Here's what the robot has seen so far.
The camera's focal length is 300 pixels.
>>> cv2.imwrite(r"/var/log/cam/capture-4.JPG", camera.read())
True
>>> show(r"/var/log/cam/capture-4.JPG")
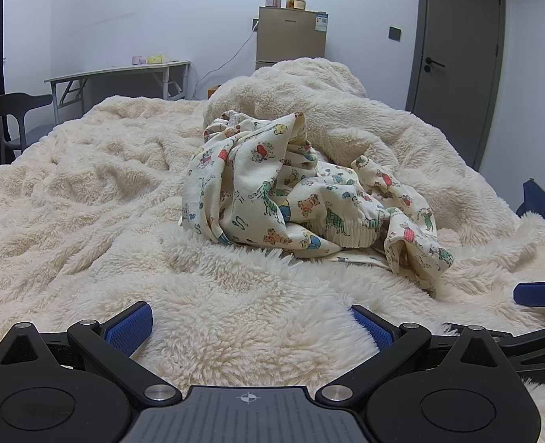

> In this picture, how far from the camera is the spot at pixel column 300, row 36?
1.28 m.
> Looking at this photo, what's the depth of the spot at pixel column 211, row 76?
1.74 m.
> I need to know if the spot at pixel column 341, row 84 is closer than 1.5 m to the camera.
Yes.
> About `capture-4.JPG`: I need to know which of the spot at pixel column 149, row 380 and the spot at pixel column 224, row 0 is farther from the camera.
The spot at pixel column 224, row 0.
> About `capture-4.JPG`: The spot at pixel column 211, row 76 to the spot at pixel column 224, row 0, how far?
0.54 m.
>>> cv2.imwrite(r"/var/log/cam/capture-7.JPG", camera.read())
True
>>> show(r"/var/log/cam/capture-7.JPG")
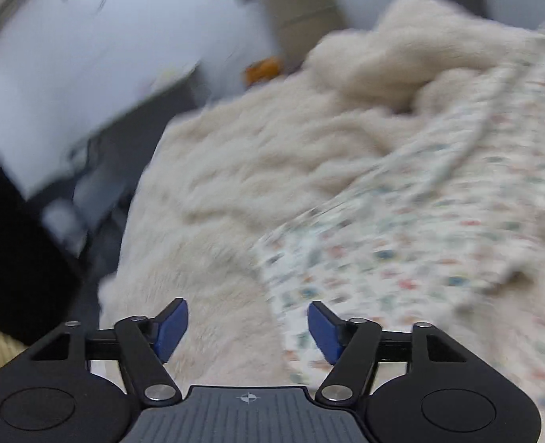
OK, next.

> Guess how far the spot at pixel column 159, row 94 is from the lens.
1.54 m.
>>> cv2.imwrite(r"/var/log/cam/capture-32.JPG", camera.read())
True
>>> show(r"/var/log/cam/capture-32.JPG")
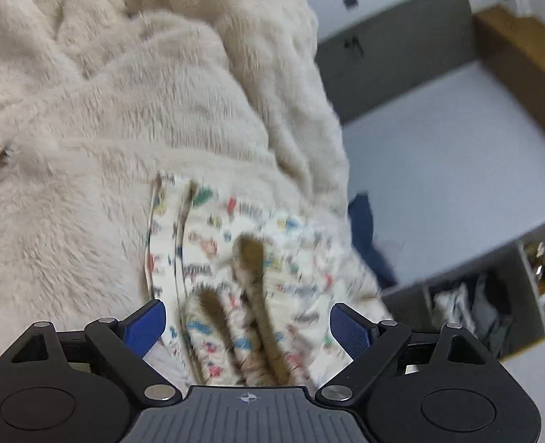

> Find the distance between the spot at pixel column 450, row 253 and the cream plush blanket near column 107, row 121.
1.93 m.
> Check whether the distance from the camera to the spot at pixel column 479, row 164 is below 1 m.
No.
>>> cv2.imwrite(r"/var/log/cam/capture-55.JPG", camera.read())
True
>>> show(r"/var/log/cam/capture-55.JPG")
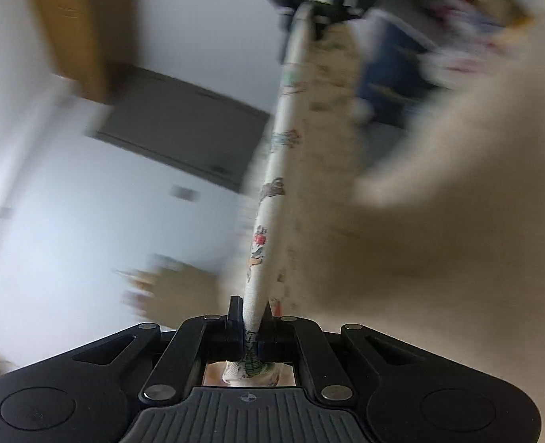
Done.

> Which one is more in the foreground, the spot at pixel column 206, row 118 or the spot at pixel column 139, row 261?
The spot at pixel column 139, row 261.
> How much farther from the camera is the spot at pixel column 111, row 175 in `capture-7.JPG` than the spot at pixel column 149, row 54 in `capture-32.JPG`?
1.55 m.
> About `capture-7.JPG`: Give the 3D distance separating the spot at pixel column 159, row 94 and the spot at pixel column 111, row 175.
0.65 m.
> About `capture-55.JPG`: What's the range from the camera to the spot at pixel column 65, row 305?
1.66 m.
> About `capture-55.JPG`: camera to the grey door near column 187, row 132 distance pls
2.25 m.
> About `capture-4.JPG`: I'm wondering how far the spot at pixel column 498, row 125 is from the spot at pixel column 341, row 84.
1.89 m.
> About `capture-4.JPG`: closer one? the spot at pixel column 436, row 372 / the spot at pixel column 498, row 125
The spot at pixel column 436, row 372.
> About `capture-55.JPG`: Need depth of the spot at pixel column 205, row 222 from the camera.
2.14 m.
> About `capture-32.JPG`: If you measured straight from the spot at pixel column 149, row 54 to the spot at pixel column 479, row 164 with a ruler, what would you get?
2.13 m.
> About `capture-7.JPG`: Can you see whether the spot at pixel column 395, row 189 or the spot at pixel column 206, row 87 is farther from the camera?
The spot at pixel column 206, row 87.
